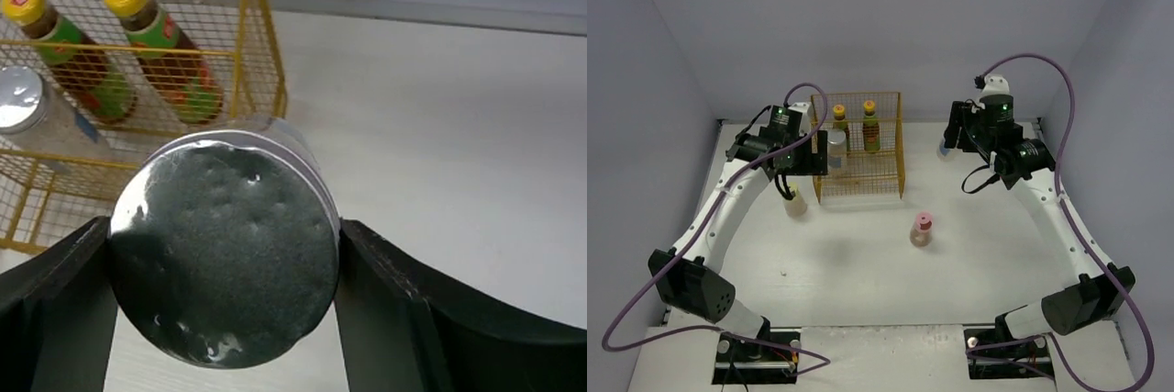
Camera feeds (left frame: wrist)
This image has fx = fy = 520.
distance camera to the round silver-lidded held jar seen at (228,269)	12.2 cm
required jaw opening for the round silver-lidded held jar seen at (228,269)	5.6 cm
